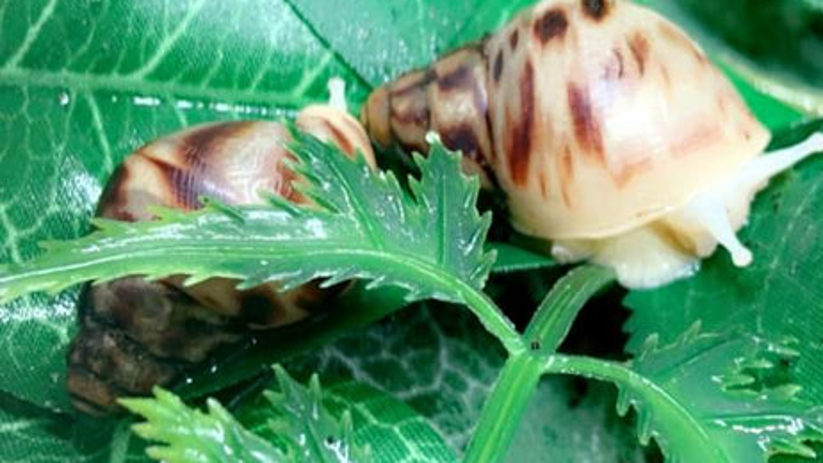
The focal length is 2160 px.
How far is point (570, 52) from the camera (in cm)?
27.0
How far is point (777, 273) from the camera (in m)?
0.260
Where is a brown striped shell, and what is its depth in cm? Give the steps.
Position in the image: (595, 132)
Edges: (414, 72), (756, 189)
Apparent span = sqrt((756 - 414)**2 + (189 - 72)**2) = 361 px
Actual span ~ 4.6 cm
Distance from the camera = focal length * actual span / apparent span = 2160 * 4.6 / 361 = 27.5 cm
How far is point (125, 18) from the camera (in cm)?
26.7
